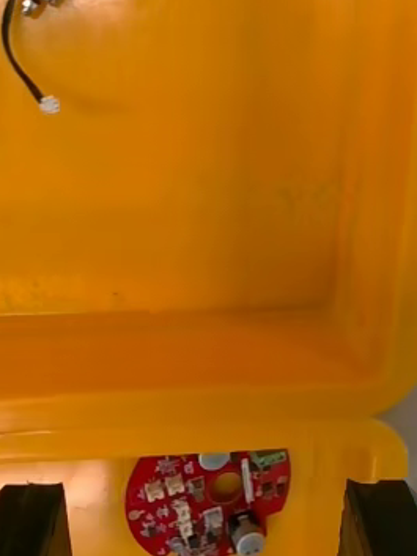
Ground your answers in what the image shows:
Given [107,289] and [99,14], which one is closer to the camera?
[99,14]

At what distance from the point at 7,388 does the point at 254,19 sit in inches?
7.40

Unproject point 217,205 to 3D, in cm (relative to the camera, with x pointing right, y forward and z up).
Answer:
(0.5, 29.4, 3.5)

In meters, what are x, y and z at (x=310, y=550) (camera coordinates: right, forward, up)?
(0.059, 0.374, -0.156)

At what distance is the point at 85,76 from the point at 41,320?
118mm

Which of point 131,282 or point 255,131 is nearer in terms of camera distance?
point 255,131

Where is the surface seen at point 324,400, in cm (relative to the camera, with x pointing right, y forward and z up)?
(4.8, 26.3, -5.0)

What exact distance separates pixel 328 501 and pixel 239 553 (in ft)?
0.178

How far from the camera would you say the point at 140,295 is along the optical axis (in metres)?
0.307

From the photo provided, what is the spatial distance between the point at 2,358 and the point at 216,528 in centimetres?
15.6

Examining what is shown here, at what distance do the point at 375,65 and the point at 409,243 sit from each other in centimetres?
8.1

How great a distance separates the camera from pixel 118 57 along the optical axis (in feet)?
0.866

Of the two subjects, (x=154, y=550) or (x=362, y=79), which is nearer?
(x=362, y=79)

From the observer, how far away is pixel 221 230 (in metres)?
0.299

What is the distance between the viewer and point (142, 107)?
27.3cm

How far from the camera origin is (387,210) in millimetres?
254

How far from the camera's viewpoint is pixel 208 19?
26.2 cm

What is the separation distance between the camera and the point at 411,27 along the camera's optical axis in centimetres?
22.1

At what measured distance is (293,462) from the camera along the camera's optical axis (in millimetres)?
355

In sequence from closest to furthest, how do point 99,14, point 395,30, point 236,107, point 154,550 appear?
point 395,30 → point 99,14 → point 236,107 → point 154,550

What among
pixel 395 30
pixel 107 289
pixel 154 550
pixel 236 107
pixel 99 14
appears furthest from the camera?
pixel 154 550

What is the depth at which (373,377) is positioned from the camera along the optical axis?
10.40 inches
